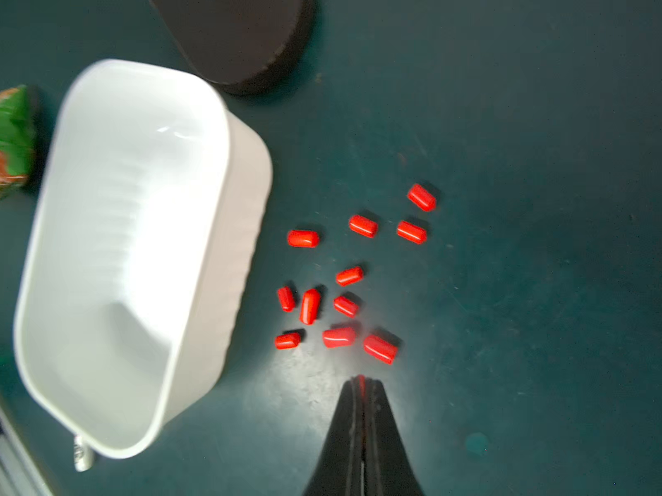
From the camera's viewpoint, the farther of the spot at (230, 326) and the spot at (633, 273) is the spot at (230, 326).
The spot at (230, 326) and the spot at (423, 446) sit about 167 millimetres from each other.
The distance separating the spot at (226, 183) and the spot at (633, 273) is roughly 250 millimetres.
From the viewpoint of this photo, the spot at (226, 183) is 178 millimetres away.
